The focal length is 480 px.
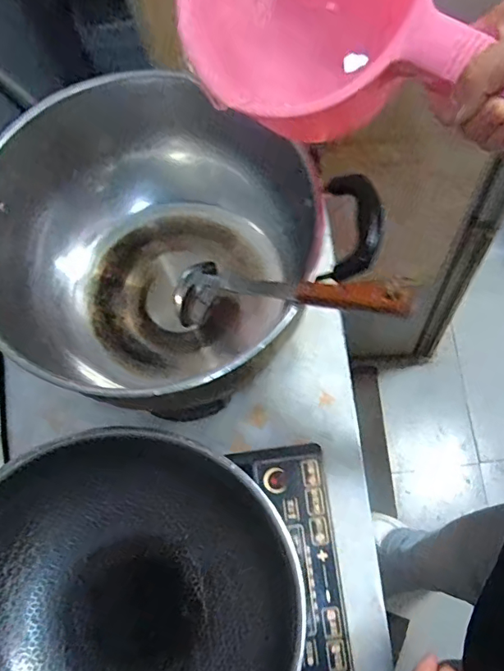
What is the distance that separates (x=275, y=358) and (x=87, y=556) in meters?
0.308

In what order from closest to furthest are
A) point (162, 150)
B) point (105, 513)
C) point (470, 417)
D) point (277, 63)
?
point (277, 63) < point (105, 513) < point (162, 150) < point (470, 417)

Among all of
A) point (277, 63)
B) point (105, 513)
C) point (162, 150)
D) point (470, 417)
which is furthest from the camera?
point (470, 417)

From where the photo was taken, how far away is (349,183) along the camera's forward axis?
455mm

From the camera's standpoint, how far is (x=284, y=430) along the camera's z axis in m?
0.586

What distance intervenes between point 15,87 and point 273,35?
36.1 centimetres

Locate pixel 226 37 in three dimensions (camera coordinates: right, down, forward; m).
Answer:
(-0.012, -0.187, 0.383)

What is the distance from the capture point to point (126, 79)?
52.9cm

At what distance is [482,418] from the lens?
1.250 meters

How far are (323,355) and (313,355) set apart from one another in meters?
0.011

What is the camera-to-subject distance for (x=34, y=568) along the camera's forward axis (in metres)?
0.471

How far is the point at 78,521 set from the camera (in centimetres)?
49.1

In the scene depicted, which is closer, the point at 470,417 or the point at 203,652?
the point at 203,652

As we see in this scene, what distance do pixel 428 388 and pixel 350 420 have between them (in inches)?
31.90

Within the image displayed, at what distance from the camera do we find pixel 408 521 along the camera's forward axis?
1176 mm

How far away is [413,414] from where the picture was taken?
4.221 ft

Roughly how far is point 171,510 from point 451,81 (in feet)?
1.392

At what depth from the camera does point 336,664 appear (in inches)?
15.95

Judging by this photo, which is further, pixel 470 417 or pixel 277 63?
pixel 470 417

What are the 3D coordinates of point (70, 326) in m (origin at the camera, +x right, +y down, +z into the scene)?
(-0.186, 0.003, 0.548)

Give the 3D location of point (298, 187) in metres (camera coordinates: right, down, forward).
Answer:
(0.054, -0.142, 0.556)

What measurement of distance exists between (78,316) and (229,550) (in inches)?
11.80
